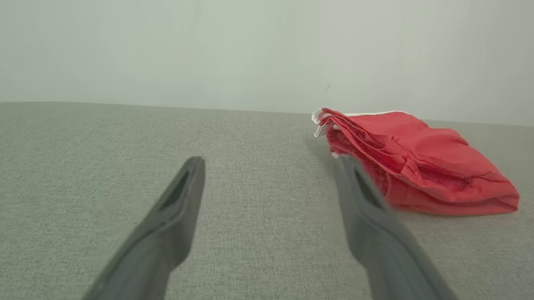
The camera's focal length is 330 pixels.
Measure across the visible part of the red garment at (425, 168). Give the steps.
True span ≈ 20.3 cm
Edge pixels: (326, 134), (517, 201)
Span in pixels = √((517 - 326)² + (201 - 134)²) = 202 px
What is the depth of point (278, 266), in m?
0.246
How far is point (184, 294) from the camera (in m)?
0.221
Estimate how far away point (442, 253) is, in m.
0.274
